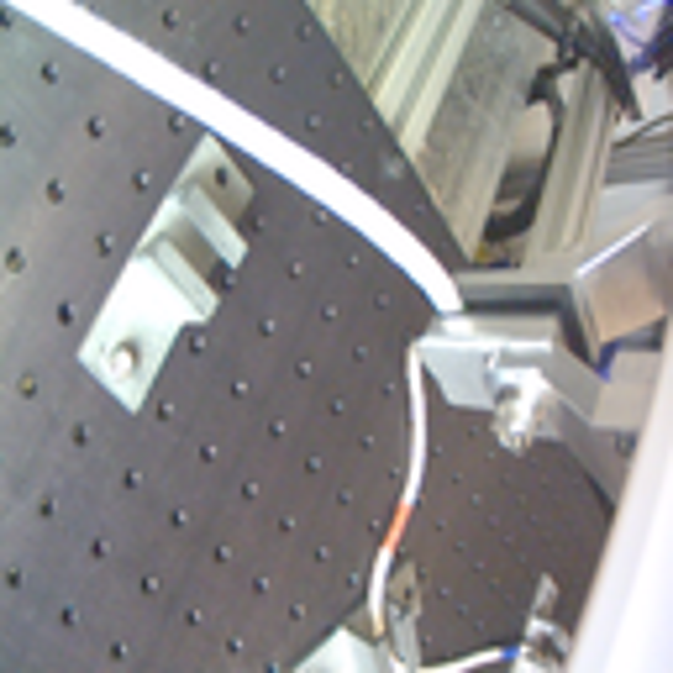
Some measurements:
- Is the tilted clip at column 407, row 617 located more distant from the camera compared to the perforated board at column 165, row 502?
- Yes.
